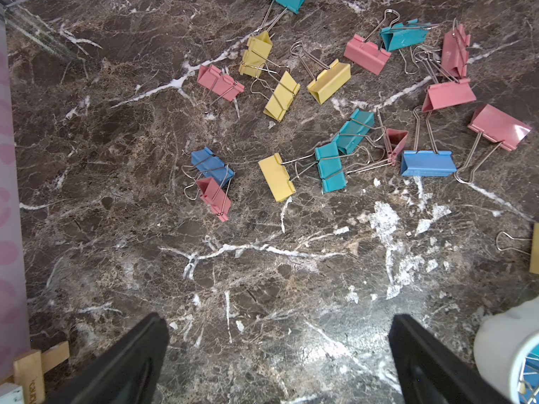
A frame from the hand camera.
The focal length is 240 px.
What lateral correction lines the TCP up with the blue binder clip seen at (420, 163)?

Probably 16.0 centimetres right.

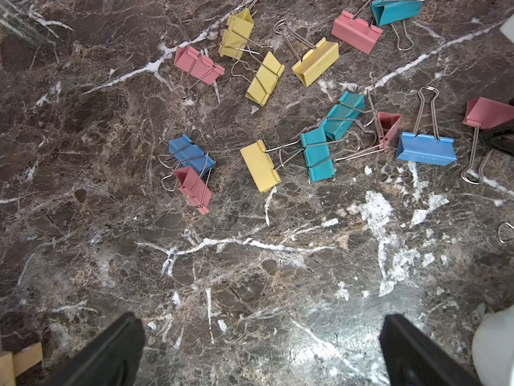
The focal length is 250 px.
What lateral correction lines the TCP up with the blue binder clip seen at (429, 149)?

Probably 17.1 centimetres right.

